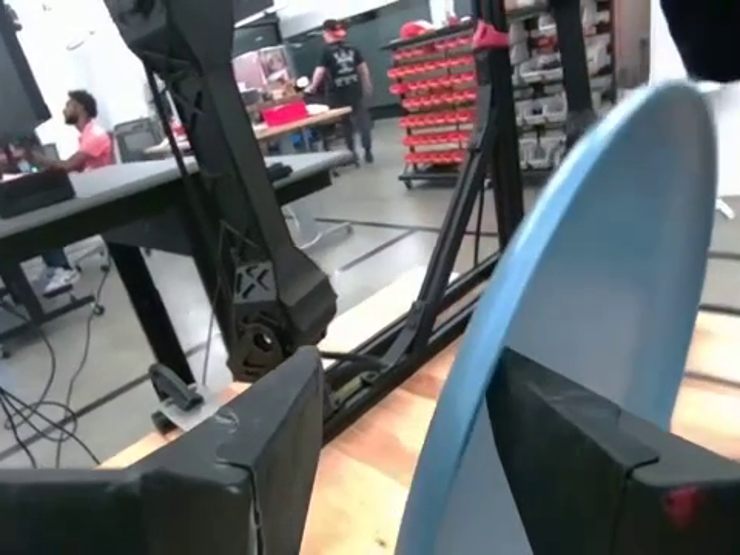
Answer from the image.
Could you tell me how far apart the spot at pixel column 685, row 455 and the blue plate at column 594, row 293 really are? I need it in centimeters. Answer in JSON.
=> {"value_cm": 10.6}
the depth at the blue plate at column 594, row 293? I need it in centimeters. Answer in JSON.
=> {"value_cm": 16.1}
Verify: the spot at pixel column 711, row 343 has smaller depth from the camera than the spot at pixel column 178, row 100. Answer in JSON.
=> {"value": false}
How far does the spot at pixel column 219, row 296 lie from the point of view of this shot? I need it in centimeters. Answer in JSON.
=> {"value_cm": 42.1}
How far away from the viewer does the spot at pixel column 734, row 179 sit? I need it in centimeters. Answer in JSON.
=> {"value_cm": 286.9}
Tell me the distance from the viewpoint to the spot at pixel column 312, row 302. I need it in centimeters. Answer in JSON.
=> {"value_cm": 41.5}
